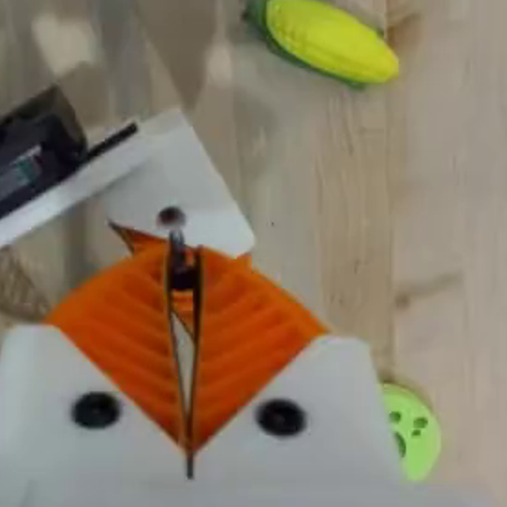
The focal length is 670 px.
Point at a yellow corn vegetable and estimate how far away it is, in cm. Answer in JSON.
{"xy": [316, 33], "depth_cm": 35.2}
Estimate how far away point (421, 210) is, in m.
0.423
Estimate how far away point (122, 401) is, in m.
0.140
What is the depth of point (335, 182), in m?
0.413
